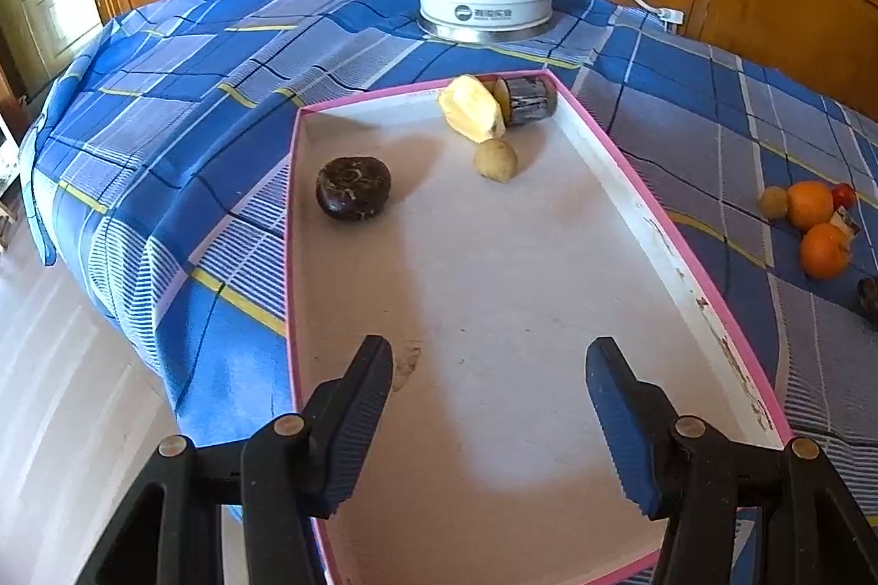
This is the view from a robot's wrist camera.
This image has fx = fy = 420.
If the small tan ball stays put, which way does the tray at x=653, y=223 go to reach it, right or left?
Left
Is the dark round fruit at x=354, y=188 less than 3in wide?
Yes
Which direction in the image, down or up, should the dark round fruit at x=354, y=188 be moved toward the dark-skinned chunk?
Up
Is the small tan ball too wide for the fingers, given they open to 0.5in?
Yes
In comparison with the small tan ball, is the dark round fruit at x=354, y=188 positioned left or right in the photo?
Left
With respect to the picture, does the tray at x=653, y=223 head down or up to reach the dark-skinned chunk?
Up
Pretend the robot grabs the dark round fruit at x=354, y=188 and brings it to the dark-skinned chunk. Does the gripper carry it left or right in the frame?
Right
